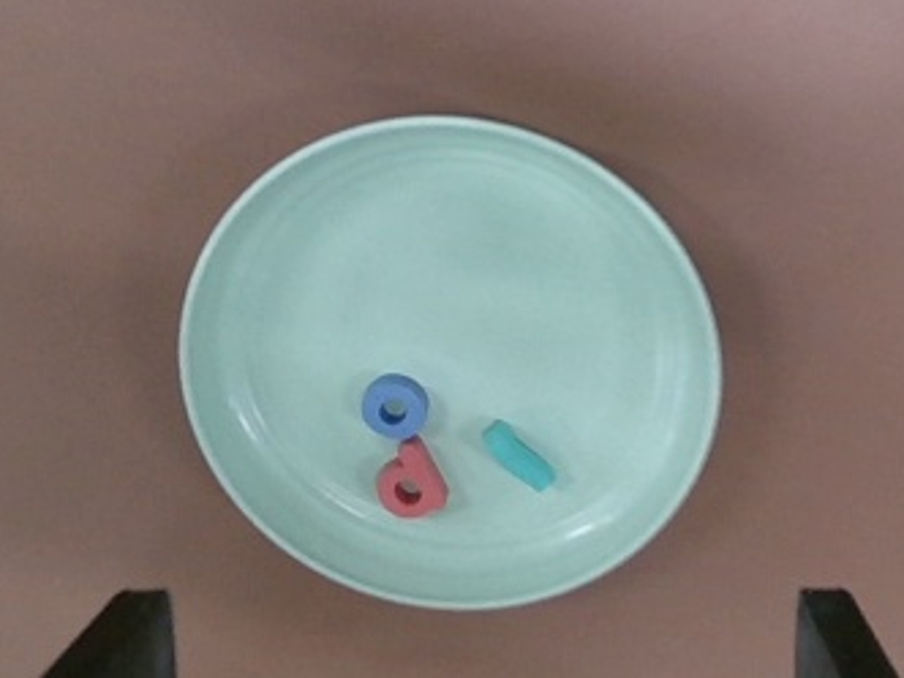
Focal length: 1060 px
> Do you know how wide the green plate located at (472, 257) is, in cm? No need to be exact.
Width-wise, the green plate located at (472, 257) comes in at 20 centimeters.
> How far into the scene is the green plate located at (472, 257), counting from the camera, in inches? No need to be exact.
The range from the camera to the green plate located at (472, 257) is 15 inches.
